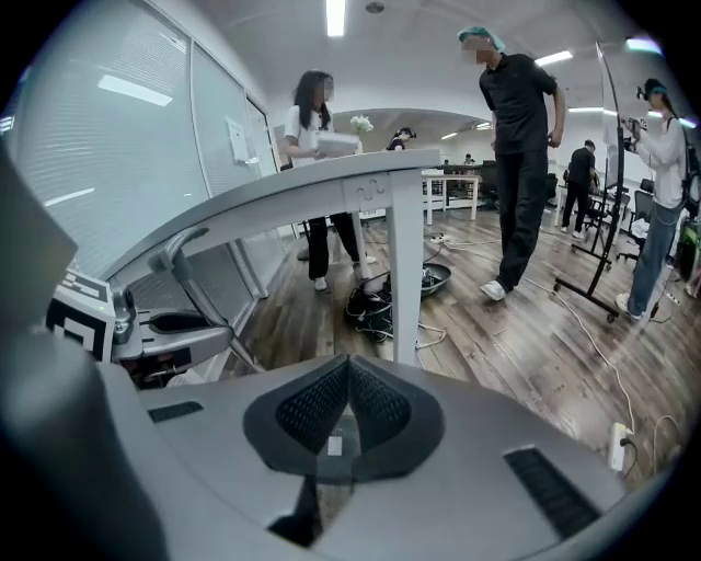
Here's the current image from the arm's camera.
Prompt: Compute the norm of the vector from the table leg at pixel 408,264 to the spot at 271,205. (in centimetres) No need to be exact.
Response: It's about 23cm.

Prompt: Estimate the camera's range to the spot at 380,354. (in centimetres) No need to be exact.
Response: Somewhere near 73cm.

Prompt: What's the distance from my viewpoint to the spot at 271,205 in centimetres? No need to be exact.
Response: It's roughly 20cm from the lens.

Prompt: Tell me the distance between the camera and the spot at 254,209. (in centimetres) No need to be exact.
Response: The depth is 20cm.

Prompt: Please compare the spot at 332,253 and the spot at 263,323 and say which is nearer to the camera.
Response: It looks like the spot at 263,323 is nearer.

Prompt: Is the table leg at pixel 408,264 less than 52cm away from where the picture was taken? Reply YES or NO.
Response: YES

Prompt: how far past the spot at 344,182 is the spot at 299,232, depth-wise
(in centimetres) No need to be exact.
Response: About 284cm further away.

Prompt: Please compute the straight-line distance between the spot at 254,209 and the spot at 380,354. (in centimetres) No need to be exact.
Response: Roughly 74cm.

